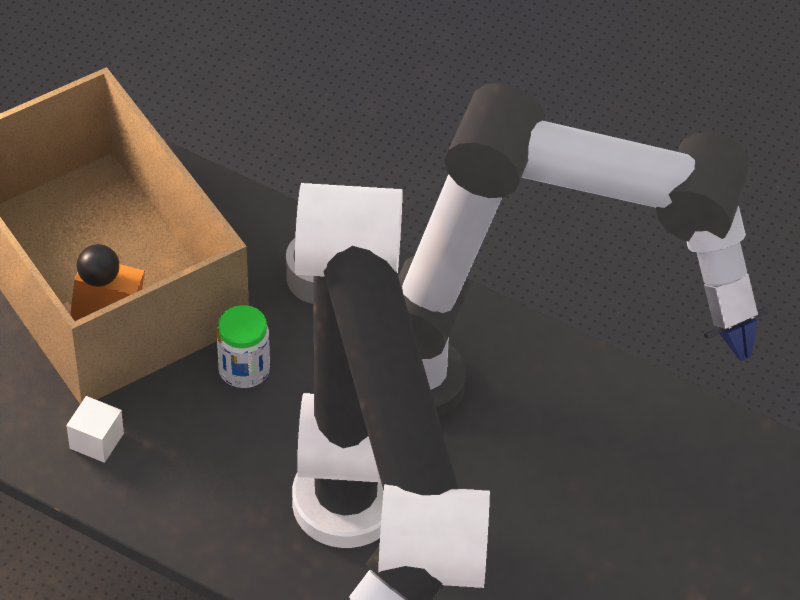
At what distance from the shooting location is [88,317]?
10.996 ft

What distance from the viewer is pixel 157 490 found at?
3.392 meters

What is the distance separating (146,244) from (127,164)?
0.135m

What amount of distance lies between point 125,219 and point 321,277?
0.745 m

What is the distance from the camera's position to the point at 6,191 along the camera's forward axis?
3.675 m

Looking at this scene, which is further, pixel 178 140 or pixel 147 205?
pixel 178 140

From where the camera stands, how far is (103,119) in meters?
3.685

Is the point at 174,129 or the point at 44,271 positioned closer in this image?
the point at 44,271

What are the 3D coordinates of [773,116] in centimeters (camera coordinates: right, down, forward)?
(68.0, -33.4, 473.8)

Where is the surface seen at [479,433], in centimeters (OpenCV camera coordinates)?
(10.6, 17.7, 345.9)

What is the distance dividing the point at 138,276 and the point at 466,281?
0.450 meters

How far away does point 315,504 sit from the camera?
334.2 centimetres

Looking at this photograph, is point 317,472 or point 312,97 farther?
point 312,97

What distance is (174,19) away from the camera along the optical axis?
4859 mm

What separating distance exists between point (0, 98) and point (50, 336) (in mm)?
1361

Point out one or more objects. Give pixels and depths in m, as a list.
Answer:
- ball (98, 265): 3.422 m
- block (95, 429): 3.386 m

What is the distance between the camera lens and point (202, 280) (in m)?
3.428

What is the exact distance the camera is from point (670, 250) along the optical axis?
4.537 m
